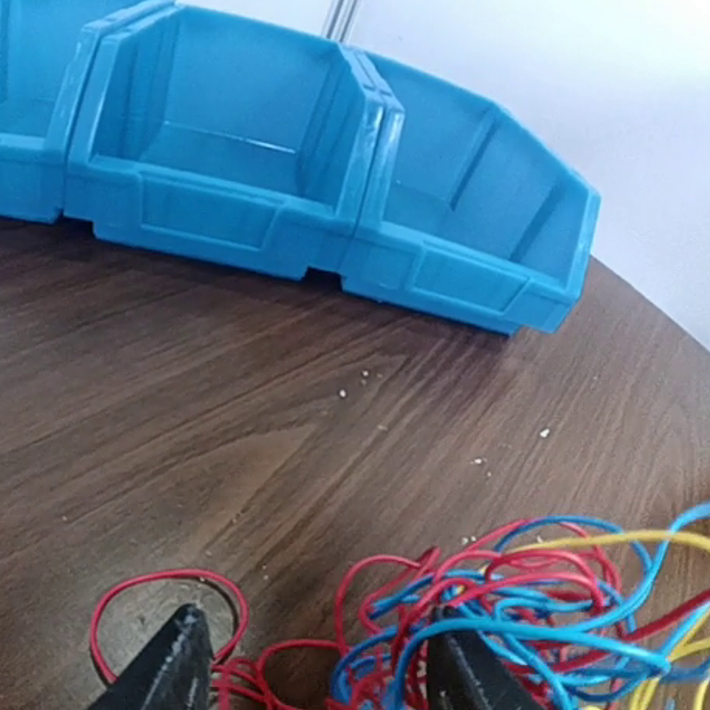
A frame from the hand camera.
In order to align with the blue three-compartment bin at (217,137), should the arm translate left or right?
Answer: Left
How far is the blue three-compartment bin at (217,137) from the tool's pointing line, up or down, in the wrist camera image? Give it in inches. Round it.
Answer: 4in up
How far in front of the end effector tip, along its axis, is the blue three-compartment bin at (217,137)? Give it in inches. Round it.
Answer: 16in
